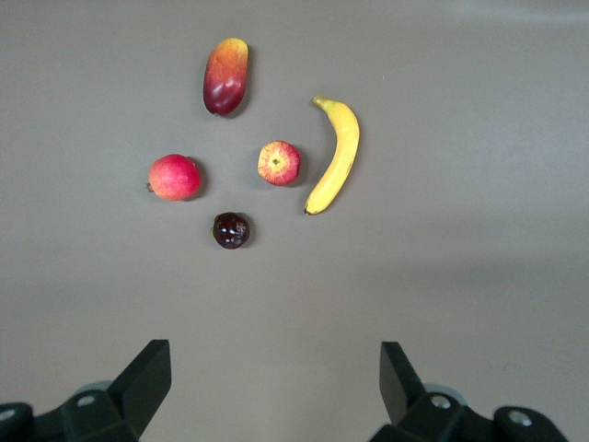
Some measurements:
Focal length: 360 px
Does a 0.05 m opening suffice to grasp the red fruit located at <175, 175> across its width? Answer yes or no. No
Checking: how far is the red fruit located at <175, 175> from my camera right now? Tell me briefly. Estimated at 0.558 m.
